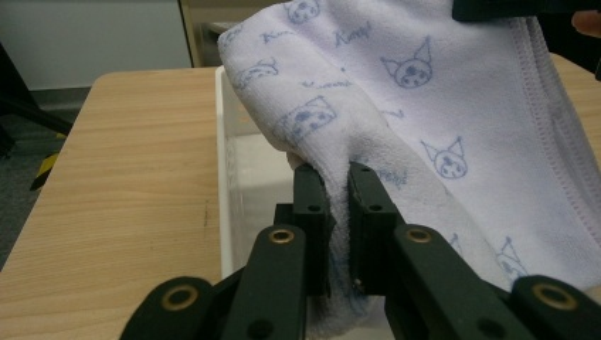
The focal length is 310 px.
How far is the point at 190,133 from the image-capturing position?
0.36 m

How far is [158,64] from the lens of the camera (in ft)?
4.28

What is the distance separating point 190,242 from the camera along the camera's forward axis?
25.8 cm

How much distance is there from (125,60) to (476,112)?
1417mm

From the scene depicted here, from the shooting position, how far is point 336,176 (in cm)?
9.6

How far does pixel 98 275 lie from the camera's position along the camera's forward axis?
0.766ft

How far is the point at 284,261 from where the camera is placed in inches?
2.44

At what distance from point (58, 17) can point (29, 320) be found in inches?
50.51

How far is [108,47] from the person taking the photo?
3.935ft

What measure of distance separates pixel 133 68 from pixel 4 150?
21.84 inches

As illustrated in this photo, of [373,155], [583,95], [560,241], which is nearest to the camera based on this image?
[373,155]

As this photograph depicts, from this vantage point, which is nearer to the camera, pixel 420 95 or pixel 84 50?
pixel 420 95

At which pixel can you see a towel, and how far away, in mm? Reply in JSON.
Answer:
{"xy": [339, 194], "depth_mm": 94}

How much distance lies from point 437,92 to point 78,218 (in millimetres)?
301

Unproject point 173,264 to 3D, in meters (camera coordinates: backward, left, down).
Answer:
(-0.243, 0.101, 0.075)

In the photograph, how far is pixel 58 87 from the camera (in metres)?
1.24

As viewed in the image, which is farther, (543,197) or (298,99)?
(543,197)

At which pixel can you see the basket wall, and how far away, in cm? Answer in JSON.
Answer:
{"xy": [223, 170], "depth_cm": 20.6}

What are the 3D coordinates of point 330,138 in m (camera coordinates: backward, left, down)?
(-0.099, -0.010, -0.010)
